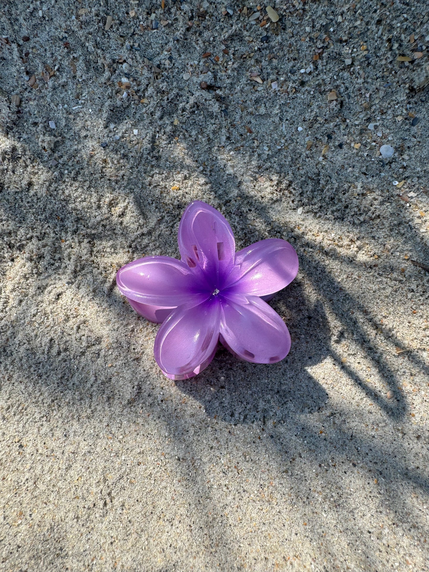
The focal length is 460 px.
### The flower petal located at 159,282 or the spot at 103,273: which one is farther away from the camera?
spot at 103,273

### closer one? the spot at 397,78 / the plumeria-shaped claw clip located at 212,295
plumeria-shaped claw clip located at 212,295

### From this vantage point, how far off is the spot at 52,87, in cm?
23.7

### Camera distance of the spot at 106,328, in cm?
22.2

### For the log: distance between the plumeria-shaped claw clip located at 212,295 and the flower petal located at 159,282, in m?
0.024

